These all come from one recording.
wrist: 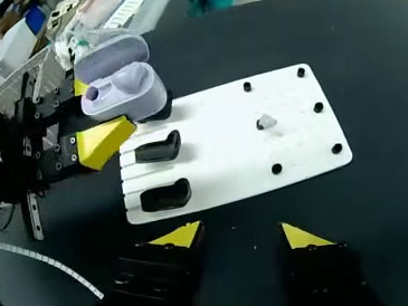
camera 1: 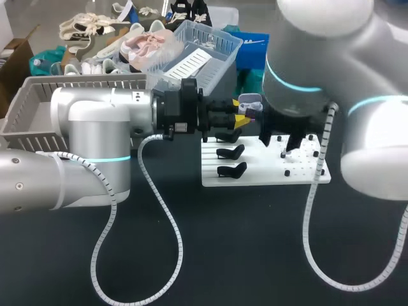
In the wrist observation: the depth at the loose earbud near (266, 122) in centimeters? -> 25.8
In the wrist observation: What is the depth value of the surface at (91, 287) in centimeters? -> 25.9
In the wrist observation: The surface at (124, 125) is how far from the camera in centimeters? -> 13.3
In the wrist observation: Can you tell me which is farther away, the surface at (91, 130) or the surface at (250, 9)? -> surface at (250, 9)
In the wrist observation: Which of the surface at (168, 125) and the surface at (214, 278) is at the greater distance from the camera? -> surface at (168, 125)
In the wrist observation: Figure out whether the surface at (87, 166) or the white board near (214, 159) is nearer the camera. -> surface at (87, 166)
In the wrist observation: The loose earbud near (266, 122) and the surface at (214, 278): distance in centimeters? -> 19.5
